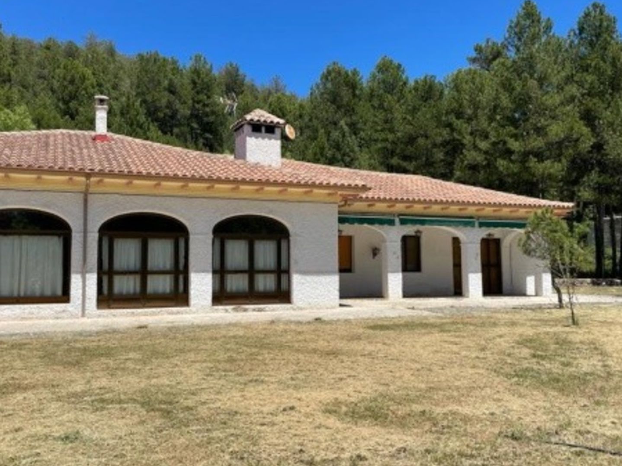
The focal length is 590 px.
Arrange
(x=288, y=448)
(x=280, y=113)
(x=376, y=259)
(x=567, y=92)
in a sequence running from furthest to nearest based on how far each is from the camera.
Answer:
1. (x=280, y=113)
2. (x=567, y=92)
3. (x=376, y=259)
4. (x=288, y=448)

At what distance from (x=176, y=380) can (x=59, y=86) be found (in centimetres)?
3474

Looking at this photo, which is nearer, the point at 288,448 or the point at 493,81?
the point at 288,448

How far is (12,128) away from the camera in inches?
1168

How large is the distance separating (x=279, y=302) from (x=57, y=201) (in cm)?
651

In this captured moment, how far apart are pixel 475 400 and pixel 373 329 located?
6005 millimetres

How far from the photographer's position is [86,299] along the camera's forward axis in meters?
14.4

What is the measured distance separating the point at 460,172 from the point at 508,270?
12.8 m

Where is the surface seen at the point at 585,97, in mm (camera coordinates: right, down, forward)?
(15409, -7674, 33767)

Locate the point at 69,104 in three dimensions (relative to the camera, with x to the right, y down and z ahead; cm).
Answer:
(-1534, -818, 3698)

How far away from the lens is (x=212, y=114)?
42657mm

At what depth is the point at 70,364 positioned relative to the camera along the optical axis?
8346 millimetres

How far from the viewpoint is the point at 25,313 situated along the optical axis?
45.3 feet

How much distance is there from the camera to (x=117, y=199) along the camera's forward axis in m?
14.7

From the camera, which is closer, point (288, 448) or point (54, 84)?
point (288, 448)

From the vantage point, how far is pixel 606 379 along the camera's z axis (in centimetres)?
755

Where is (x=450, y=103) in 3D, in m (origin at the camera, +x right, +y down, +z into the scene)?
(8.62, -8.00, 36.71)

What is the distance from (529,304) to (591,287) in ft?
45.3

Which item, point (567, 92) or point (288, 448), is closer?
point (288, 448)

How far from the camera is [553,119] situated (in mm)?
32508

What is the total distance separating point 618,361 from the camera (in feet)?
28.9

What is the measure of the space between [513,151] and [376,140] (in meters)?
9.13

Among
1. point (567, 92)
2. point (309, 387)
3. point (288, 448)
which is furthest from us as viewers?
point (567, 92)
